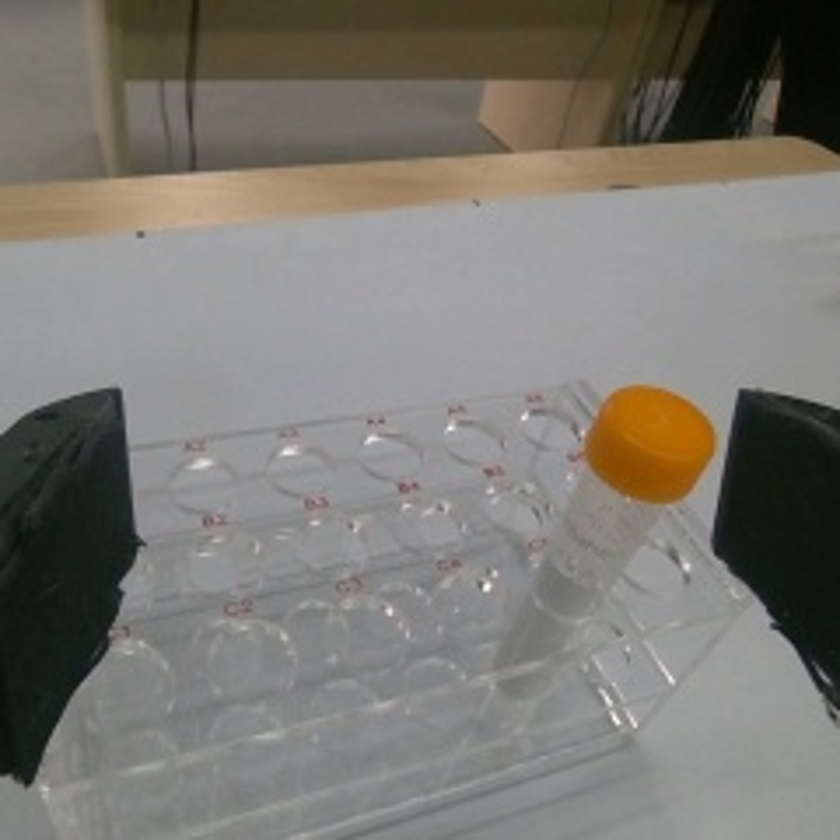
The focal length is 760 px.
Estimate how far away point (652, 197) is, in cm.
49.2
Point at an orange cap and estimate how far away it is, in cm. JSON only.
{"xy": [652, 439], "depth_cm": 13.3}
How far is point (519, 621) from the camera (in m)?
0.161
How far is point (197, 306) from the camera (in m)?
0.350
